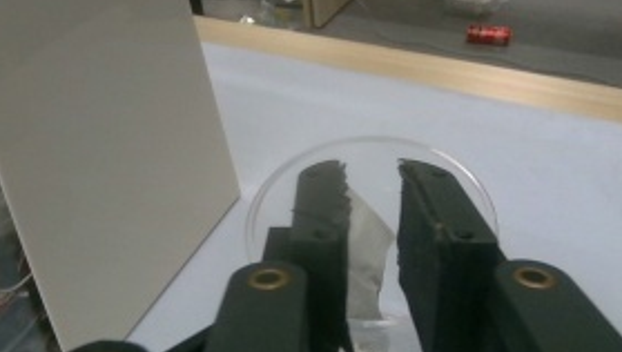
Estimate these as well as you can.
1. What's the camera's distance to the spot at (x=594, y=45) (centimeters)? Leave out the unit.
152.1
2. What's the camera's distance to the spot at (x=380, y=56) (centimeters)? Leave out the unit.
40.8
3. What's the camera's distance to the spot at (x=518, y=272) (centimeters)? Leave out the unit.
7.0
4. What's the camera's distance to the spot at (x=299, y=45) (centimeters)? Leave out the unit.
43.3
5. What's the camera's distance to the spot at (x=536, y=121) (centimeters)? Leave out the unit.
30.4
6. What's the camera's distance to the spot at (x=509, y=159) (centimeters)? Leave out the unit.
28.2
